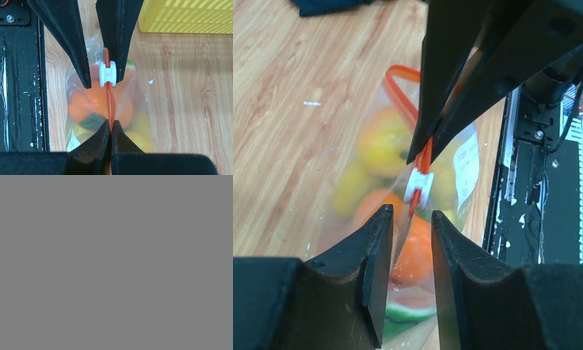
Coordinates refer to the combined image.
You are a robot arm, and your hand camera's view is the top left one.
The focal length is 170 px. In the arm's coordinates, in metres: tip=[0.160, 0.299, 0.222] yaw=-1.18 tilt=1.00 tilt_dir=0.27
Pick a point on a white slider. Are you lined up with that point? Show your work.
White slider: at (107, 72)
Spot straight below the gripper: (98, 123)
Error right in the picture ≈ -0.010 m (measured in the arm's xy plane; from this camera angle, the point appears right of the landing spot)
Error up in the picture ≈ 0.033 m
Picture right, in the arm's axes = (cos(yaw), sin(yaw)) = (cos(-1.18), sin(-1.18)) = (0.381, -0.925)
Picture up, in the arm's axes = (-sin(yaw), cos(yaw)) = (0.925, 0.381)
Move = error right × picture right + error up × picture up = -0.010 × (0.381, -0.925) + 0.033 × (0.925, 0.381) = (0.027, 0.022) m
Goal = tip + move = (0.160, 0.299) + (0.027, 0.022) = (0.187, 0.321) m
Distance to move = √(0.027² + 0.022²) = 0.035 m
Lined up (within 0.02 m)? 0.035 ≥ 0.02, so no
